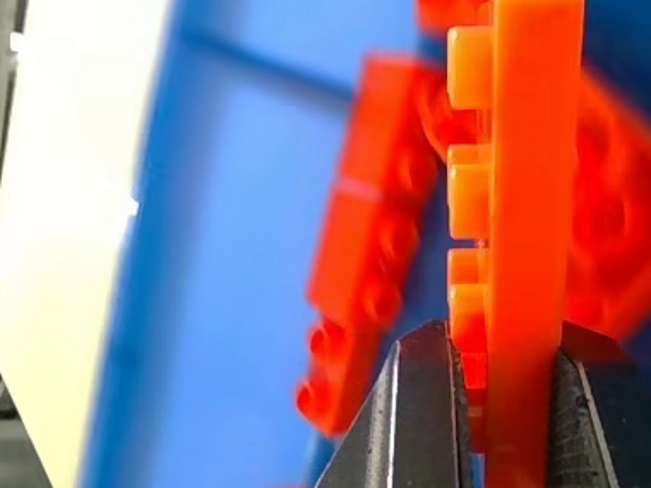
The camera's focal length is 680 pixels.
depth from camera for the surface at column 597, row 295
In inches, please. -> 4.3
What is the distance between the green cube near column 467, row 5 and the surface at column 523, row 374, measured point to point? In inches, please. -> can't see any green cube
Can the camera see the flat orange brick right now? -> yep
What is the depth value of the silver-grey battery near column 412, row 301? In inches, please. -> silver-grey battery not visible
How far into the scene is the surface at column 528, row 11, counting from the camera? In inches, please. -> 3.0
